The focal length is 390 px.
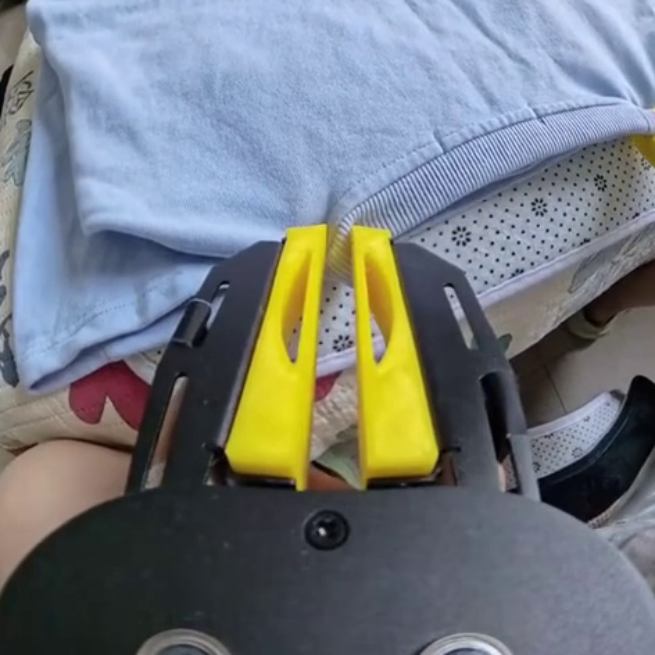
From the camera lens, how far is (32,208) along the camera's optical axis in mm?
187

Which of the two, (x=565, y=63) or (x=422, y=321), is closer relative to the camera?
(x=422, y=321)

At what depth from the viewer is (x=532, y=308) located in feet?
0.730

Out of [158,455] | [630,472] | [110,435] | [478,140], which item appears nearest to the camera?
[158,455]

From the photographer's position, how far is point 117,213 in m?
0.158

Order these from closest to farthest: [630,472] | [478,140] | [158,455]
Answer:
[158,455], [478,140], [630,472]

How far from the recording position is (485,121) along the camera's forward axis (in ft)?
0.532

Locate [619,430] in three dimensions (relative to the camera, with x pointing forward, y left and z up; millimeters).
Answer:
(319, -278, -119)

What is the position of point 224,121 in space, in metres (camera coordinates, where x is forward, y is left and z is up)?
(0.174, 0.054, 0.102)

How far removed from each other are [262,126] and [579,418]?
366 millimetres

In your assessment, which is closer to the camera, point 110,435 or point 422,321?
point 422,321

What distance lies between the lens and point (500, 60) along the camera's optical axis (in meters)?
0.171

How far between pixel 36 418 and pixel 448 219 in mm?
254

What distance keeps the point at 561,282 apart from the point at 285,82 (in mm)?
201

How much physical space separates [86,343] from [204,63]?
16.3 cm

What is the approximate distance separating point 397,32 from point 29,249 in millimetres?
249

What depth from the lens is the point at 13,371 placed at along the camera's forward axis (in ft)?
0.610

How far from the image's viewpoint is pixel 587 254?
0.192 metres

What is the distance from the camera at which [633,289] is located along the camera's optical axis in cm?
46.3

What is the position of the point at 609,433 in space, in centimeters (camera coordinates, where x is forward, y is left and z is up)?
(31.8, -26.5, -11.8)

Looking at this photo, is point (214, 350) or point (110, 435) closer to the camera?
point (214, 350)

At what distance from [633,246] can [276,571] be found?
0.990 feet

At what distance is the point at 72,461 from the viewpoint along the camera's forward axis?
0.618ft
